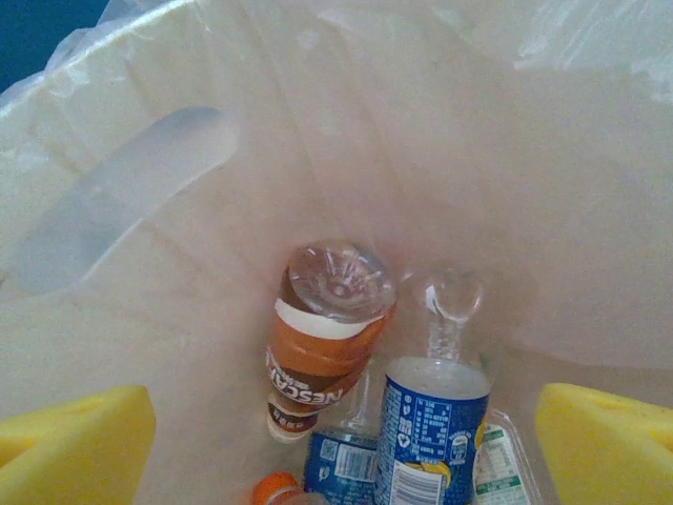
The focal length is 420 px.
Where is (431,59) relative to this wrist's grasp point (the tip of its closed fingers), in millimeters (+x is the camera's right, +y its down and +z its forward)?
(22, -83, 10)

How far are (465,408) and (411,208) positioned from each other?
10.3cm

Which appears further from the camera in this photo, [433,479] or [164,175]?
[433,479]

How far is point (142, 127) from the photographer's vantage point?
12.1 centimetres

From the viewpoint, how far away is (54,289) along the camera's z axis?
0.137 m

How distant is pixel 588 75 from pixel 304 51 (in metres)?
0.068

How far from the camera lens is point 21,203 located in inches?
4.53

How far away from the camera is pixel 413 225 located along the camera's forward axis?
0.183 metres

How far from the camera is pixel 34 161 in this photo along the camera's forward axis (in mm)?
110

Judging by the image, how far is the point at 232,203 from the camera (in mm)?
162

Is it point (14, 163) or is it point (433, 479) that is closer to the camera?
point (14, 163)

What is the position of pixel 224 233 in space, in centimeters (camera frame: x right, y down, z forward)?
(-4.7, -0.8, 17.1)

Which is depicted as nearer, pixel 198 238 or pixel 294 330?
pixel 198 238

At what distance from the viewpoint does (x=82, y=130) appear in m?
0.113

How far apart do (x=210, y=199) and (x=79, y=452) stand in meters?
0.101

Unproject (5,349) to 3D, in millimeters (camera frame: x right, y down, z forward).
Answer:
(-106, 31, 130)

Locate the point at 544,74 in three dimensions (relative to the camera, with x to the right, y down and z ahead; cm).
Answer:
(4.7, -4.1, 9.4)

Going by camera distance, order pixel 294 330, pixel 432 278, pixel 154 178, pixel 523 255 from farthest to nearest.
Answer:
pixel 432 278, pixel 294 330, pixel 523 255, pixel 154 178

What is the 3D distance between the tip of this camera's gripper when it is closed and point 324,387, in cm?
12.0

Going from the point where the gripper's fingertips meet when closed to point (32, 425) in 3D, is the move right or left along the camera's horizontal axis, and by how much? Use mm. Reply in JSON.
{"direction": "left", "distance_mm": 56}

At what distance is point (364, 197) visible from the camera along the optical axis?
0.560 feet

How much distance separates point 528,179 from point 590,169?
18mm

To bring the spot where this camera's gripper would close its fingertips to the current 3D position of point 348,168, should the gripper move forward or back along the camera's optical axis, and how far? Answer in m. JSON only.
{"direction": "forward", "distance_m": 0.061}

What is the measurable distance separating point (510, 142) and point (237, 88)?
8.0 cm

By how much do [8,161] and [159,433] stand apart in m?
0.139

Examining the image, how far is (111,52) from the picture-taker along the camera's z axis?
0.104 metres

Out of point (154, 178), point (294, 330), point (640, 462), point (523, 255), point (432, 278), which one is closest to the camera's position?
point (640, 462)
